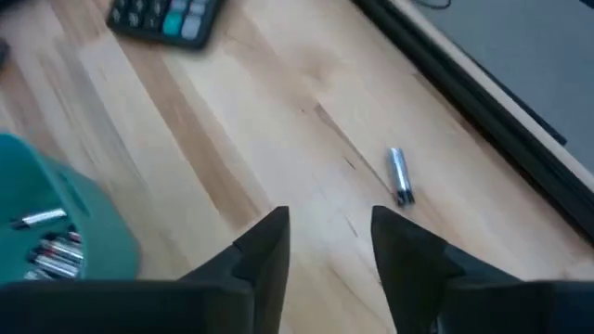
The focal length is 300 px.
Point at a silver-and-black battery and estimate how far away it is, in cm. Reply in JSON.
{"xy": [405, 199], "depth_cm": 24.7}
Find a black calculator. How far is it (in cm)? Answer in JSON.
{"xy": [174, 22], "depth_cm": 31.1}
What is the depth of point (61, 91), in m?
0.32
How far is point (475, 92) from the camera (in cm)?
26.0
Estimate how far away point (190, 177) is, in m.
0.28
